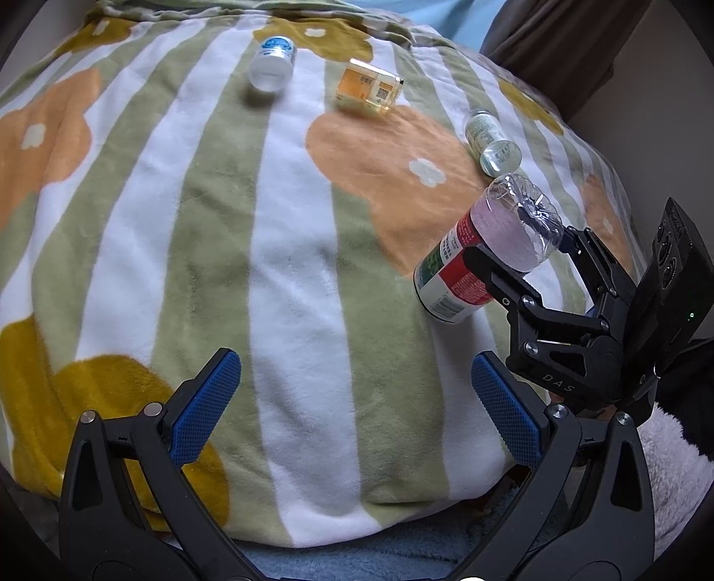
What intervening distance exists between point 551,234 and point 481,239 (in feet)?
0.154

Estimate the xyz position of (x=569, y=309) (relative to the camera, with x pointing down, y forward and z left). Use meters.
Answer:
(0.045, 0.275, -0.274)

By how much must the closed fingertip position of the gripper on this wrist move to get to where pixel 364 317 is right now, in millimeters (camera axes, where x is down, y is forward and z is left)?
(-3, 74, -6)

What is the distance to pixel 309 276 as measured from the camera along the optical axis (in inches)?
8.03

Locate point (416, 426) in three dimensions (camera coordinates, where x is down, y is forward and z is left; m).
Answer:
(0.113, 0.180, -0.045)

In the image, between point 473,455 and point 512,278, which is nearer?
point 512,278

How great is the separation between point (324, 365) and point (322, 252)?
87 mm

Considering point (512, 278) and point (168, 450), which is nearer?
point (168, 450)

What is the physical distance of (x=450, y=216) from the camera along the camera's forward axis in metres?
0.278

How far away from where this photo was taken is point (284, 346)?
175mm

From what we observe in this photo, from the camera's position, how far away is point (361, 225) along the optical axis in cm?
23.6

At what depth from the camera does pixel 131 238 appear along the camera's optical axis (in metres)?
0.168

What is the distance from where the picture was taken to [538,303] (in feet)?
0.416

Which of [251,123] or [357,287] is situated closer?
[357,287]

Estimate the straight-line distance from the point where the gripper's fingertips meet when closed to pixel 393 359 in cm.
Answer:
7.7

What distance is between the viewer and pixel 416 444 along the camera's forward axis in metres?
0.175

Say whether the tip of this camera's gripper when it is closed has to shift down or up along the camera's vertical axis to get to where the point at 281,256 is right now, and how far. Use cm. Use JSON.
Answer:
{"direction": "up", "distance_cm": 4.8}

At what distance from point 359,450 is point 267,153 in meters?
0.271

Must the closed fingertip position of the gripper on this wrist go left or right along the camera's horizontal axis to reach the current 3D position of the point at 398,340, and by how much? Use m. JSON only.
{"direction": "right", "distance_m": 0.032}

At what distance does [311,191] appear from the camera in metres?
0.238

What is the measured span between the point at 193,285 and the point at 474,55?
1055 mm

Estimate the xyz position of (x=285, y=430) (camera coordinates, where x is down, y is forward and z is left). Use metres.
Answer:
(0.103, 0.157, 0.047)

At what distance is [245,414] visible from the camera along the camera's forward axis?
0.152 meters

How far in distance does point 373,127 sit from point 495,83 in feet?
1.480

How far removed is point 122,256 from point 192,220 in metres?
0.069

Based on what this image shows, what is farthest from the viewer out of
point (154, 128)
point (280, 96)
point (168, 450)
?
point (280, 96)

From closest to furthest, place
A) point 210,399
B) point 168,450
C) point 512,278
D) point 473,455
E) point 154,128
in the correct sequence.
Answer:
point 168,450 < point 210,399 < point 512,278 < point 473,455 < point 154,128
